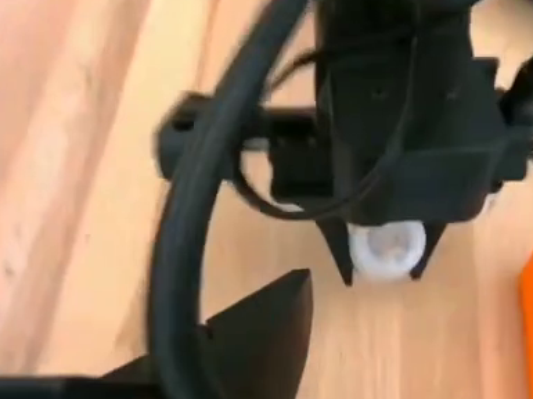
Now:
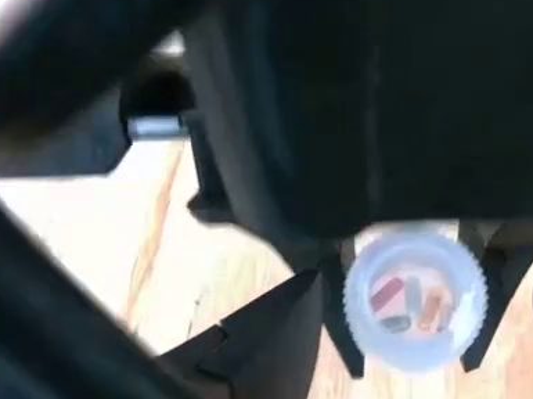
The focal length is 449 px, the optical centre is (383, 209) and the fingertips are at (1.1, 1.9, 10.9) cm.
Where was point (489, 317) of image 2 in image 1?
[426, 251]
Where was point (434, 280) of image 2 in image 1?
[400, 237]
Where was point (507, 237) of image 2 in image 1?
[433, 222]
